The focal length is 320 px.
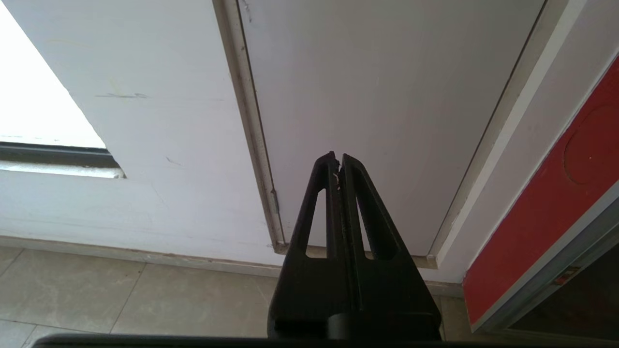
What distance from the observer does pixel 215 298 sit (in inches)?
46.07

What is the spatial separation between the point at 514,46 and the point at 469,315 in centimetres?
78.2

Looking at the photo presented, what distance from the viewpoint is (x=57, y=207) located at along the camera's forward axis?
3.538ft

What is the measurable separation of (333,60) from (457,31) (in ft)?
0.709

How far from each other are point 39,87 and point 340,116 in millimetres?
758

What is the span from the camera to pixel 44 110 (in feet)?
2.789

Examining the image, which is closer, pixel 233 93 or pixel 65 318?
pixel 233 93

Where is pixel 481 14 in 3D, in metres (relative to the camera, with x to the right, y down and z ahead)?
(0.277, -0.263, 0.506)

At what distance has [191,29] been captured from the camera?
0.557m

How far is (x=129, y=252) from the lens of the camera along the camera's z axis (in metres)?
1.237

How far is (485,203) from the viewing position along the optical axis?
2.545 feet

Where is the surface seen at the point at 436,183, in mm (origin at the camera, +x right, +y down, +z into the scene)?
(321, 15, 799)

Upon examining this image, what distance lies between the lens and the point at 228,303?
1155 millimetres

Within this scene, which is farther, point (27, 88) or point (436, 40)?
point (27, 88)

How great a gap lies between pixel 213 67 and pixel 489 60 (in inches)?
19.96

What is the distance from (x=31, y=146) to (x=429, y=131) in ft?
3.735

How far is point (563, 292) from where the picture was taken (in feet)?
2.288

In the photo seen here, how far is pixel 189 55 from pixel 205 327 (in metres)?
0.926

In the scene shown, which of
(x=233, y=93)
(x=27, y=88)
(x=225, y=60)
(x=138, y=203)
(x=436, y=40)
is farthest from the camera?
(x=138, y=203)

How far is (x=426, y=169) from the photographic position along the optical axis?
77.0 centimetres

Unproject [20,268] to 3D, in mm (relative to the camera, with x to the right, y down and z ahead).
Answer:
(-1200, 380, 1302)

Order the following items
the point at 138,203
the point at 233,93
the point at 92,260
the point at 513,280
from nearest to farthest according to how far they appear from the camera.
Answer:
the point at 233,93 → the point at 513,280 → the point at 138,203 → the point at 92,260

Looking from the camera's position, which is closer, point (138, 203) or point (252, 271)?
point (138, 203)
